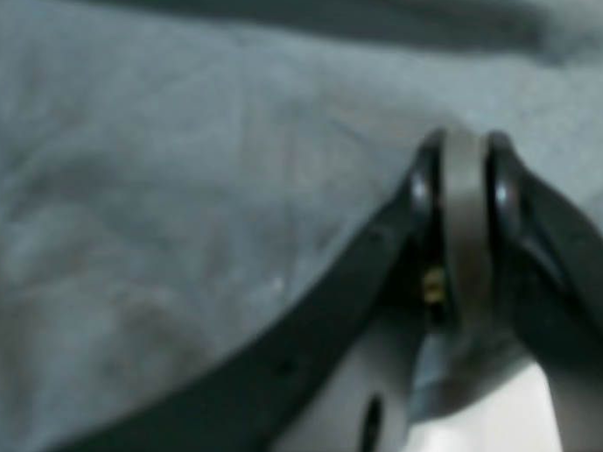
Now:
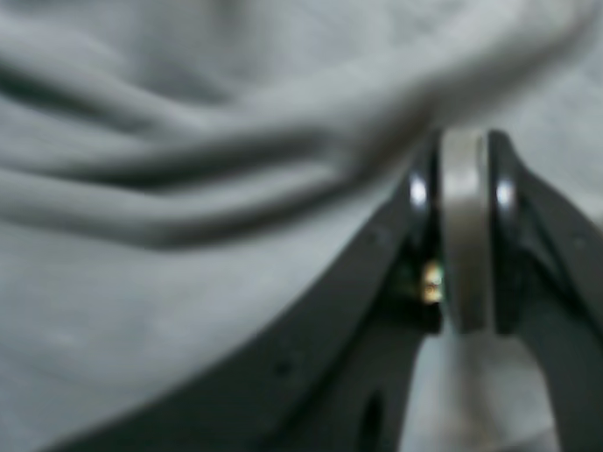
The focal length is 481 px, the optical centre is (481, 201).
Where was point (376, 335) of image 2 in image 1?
on the gripper
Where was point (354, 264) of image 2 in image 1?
on the gripper
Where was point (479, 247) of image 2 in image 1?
moved
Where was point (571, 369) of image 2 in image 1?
on the gripper
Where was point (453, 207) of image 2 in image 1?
moved
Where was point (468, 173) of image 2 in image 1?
moved
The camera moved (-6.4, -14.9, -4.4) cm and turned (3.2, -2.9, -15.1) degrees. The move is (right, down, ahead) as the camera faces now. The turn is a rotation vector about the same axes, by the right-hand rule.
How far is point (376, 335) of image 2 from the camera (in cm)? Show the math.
Same point in image 1: it moves with the camera, so can't triangulate
Depth ≈ 6.9 cm
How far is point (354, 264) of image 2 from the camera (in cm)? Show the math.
Same point in image 1: it moves with the camera, so can't triangulate
Depth ≈ 7.6 cm
